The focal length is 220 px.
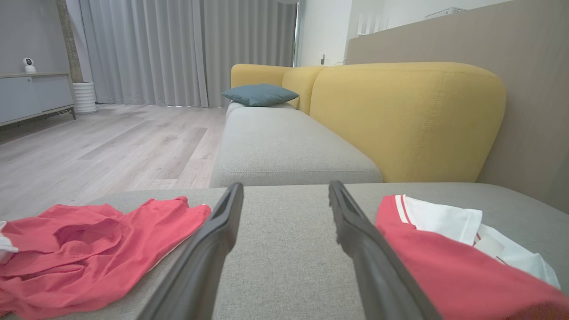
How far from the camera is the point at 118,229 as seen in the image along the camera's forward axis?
0.949 feet

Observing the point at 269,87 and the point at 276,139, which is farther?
the point at 269,87

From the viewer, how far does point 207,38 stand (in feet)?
10.466

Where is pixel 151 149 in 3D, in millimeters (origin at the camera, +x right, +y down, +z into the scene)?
(-1021, -161, 1649)

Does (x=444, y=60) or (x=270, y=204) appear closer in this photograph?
(x=270, y=204)

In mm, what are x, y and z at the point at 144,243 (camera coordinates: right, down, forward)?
(-185, 97, 281)

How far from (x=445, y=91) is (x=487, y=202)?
31.9 centimetres

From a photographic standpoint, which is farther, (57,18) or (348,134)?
(57,18)

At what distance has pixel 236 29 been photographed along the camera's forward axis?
3203mm

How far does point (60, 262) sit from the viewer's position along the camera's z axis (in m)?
0.225

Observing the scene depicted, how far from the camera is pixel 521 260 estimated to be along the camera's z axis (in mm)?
266

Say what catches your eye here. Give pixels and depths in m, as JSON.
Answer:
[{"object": "blue cushion", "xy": [260, 94], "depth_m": 1.670}, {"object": "pale wooden floor", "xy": [111, 142], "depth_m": 1.728}, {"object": "yellow backrest", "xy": [400, 120], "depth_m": 0.701}]

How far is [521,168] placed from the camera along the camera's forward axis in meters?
0.630

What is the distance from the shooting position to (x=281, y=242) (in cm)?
30.8

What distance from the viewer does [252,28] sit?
10.605 feet

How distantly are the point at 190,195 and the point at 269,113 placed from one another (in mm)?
1015

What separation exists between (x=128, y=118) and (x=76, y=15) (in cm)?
170.5

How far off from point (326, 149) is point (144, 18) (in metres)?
3.675
